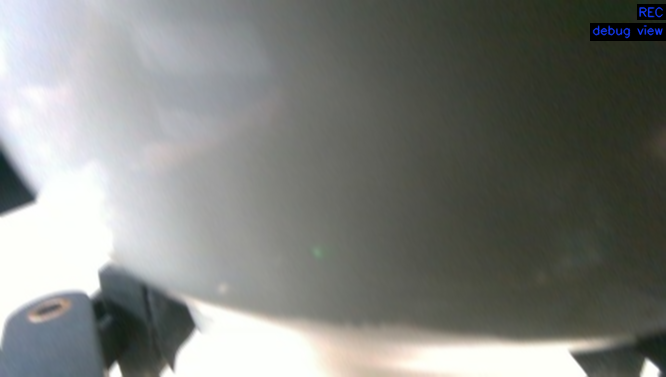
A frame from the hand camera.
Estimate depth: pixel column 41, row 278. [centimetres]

36.3

